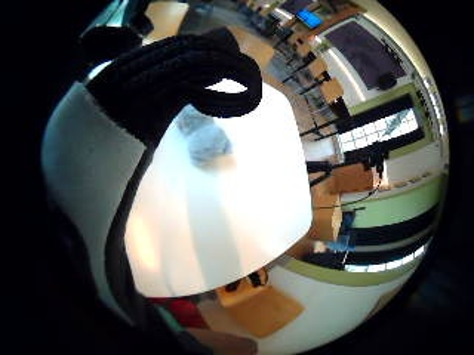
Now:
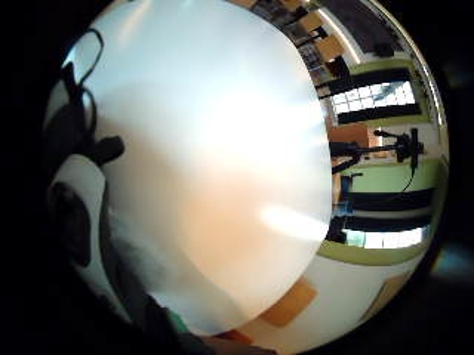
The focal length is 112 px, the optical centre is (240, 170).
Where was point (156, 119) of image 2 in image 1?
[243, 152]
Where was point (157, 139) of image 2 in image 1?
[243, 156]
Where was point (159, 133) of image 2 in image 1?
[243, 155]
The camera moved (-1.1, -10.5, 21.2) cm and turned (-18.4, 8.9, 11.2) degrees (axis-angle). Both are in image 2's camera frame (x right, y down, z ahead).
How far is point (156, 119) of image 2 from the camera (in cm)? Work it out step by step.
Match in image 1: (243, 152)
Lens distortion: too large to triangulate
Depth by eye ≈ 4.5 cm
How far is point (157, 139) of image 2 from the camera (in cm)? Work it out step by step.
Match in image 1: (243, 156)
Lens distortion: too large to triangulate
Depth by eye ≈ 4.6 cm
